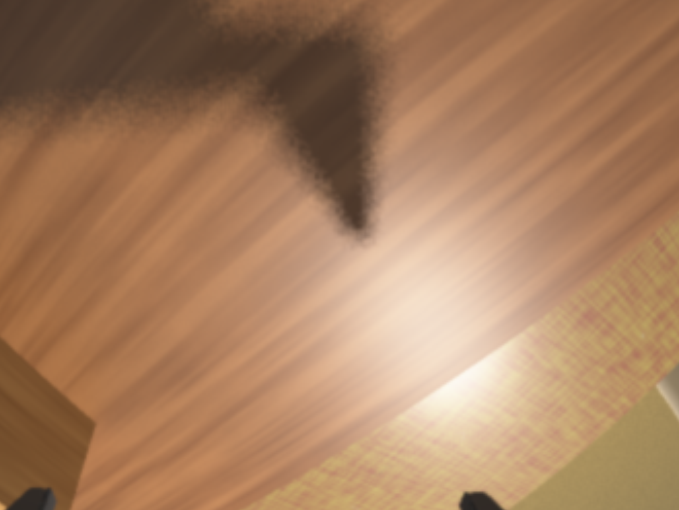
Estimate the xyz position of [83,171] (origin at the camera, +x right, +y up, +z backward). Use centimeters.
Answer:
(-6.7, 2.4, -12.9)

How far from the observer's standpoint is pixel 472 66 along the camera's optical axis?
0.426ft

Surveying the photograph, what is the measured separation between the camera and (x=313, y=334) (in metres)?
0.16

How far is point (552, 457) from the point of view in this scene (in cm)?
21.0

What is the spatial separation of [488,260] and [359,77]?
0.07 m

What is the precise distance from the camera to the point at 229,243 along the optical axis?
14.5 centimetres

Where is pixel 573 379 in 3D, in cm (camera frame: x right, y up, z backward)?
(9.2, -4.4, -18.8)

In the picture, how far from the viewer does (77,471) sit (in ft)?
0.48

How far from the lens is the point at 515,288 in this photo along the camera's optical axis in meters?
0.16

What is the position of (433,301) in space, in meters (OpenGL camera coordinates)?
(0.029, -0.014, -0.162)

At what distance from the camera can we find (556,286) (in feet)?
0.54

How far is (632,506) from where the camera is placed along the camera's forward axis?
1.83 metres

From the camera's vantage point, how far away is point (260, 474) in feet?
0.63
